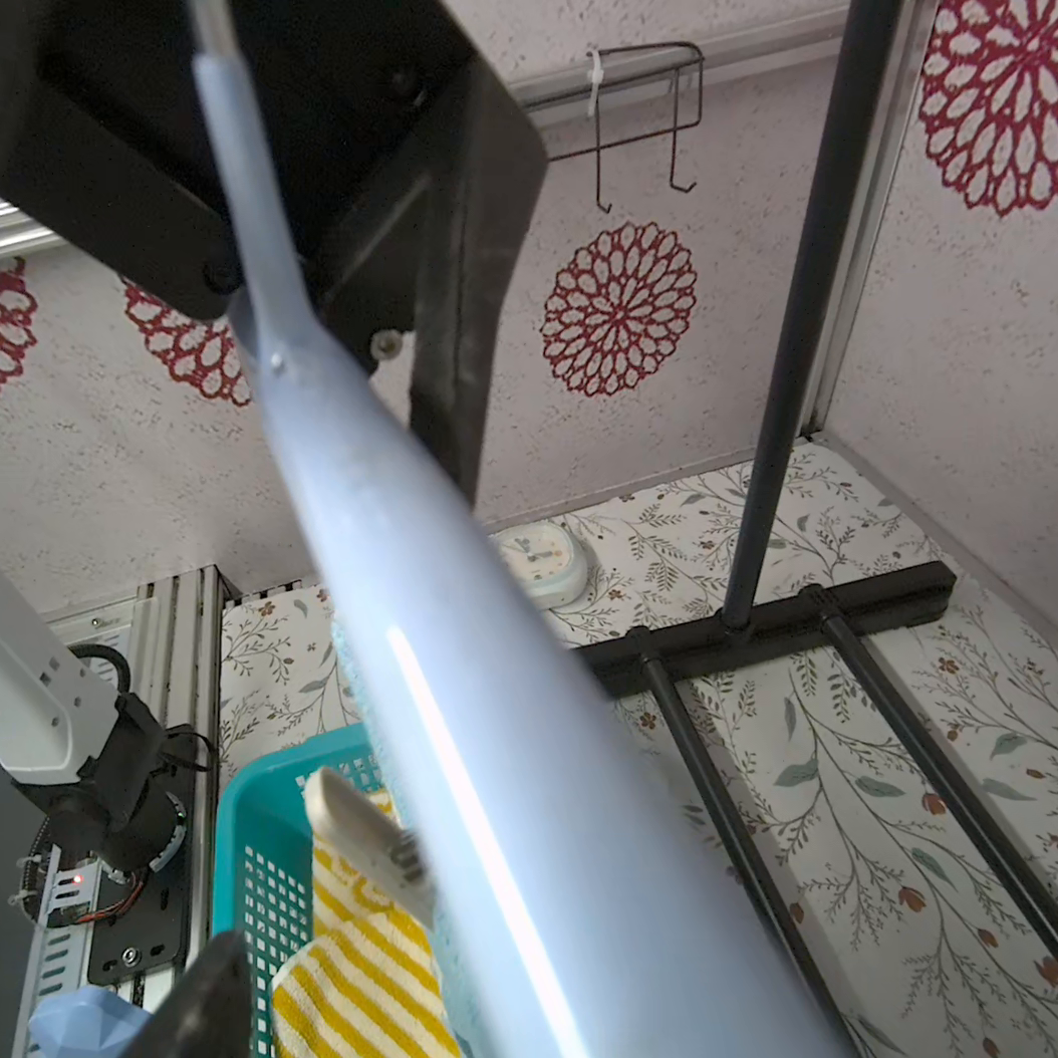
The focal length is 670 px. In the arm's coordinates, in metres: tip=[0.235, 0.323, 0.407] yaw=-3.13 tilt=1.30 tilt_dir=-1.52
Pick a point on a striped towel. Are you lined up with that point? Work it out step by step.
Striped towel: pixel (365, 1047)
Going straight down, the gripper lands at: (446, 973)
Error right in the image ≈ -0.093 m
Error up in the image ≈ 0.083 m (as if seen from straight overhead; perspective puts the point's pixel below the landing spot)
Image right, in the arm's axes = (cos(yaw), sin(yaw)) = (cos(-3.13), sin(-3.13)) = (-1.000, -0.012)
Image up, in the arm's axes = (-sin(yaw), cos(yaw)) = (0.012, -1.000)
Move = error right · image right + error up · image up = -0.093 · (-1.000, -0.012) + 0.083 · (0.012, -1.000) = (0.094, -0.082) m
New position = tip + move = (0.235, 0.323) + (0.094, -0.082) = (0.329, 0.241) m
Distance to move = √(0.094² + (-0.082)²) = 0.125 m
Lined up (within 0.02 m)? 0.125 ≥ 0.02, so no
